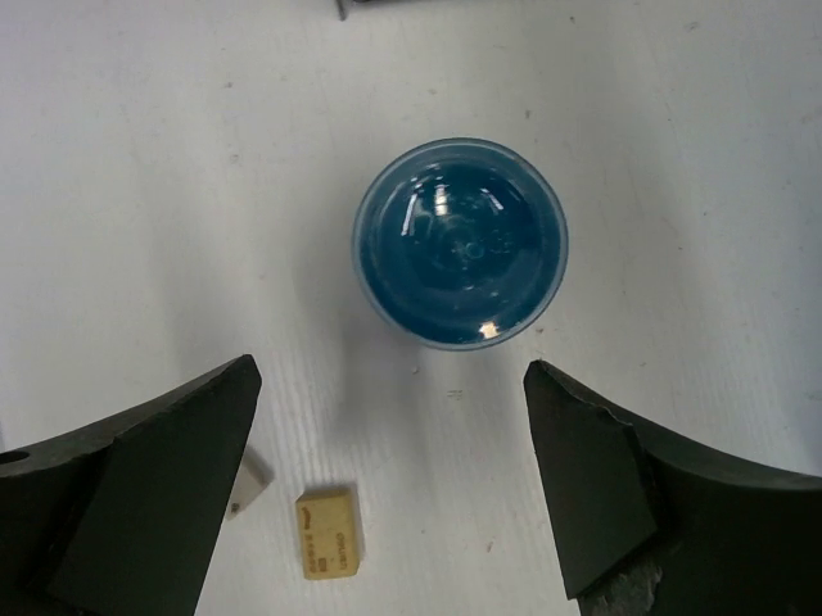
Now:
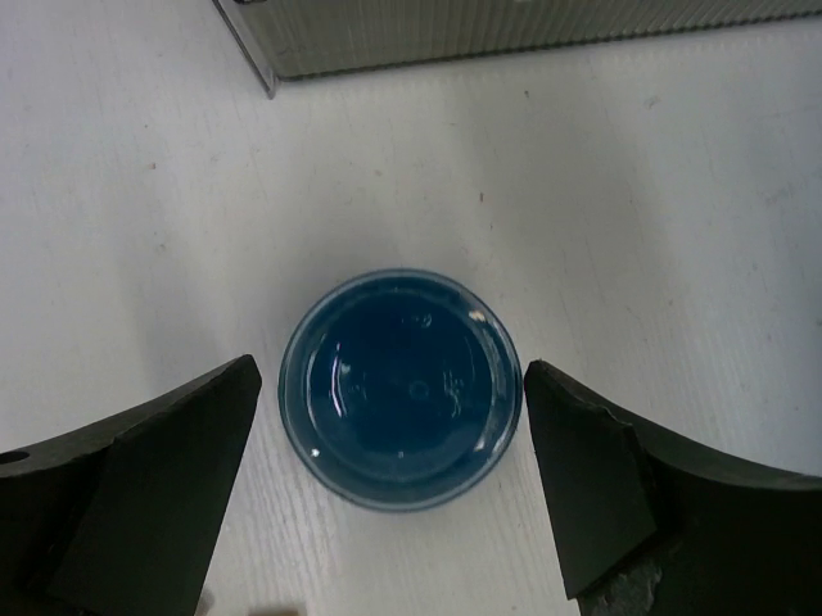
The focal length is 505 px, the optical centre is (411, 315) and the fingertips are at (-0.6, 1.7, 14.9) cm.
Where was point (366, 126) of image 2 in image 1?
[424, 48]
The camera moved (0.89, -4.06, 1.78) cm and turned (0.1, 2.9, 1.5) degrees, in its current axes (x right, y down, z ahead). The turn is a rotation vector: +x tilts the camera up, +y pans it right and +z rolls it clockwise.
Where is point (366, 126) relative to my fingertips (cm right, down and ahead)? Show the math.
Match in image 1: (424, 48)
Lens distortion: small
Without the rotation = (424, 48) rotated by (-0.1, -2.9, -1.5) degrees = (391, 49)
Disparity in y = 49 - 126 = -77 px
Pixels from centre = 49 - 315 = -266 px
Depth = (focal length * move down - pixels from centre * move ahead) / disparity = (505 * (-4.06) - (-266) * 1.78) / (-77) = (-2050.3 - (-473.48)) / (-77) = -1576.82 / (-77) = 20.5 cm
Right of the camera = (x - centre x) * depth / focal length = (366 - 411) * 20.5 / 505 = -1.8 cm
Down from the camera = (y - centre y) * depth / focal length = (126 - 315) * 20.5 / 505 = -7.7 cm
Offset = (right, down, depth) - fingertips = (-1.8, -7.7, 20.5) - (-0.6, 1.7, 14.9) = (-1.2, -9.4, 5.6) cm
Between the fingers? no
